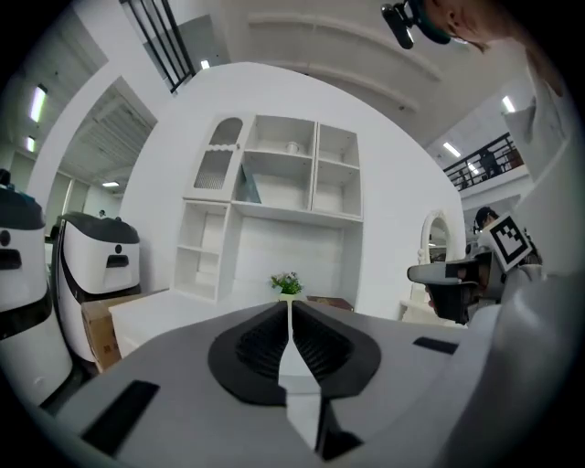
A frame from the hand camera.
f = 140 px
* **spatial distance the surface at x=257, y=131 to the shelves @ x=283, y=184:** 17 inches
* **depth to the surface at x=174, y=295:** 21 inches
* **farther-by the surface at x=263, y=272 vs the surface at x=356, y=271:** 6 inches
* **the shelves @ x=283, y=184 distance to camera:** 36 inches
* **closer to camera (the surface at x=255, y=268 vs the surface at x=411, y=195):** The surface at x=255, y=268
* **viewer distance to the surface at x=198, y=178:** 25 inches
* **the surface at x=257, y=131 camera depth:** 33 inches
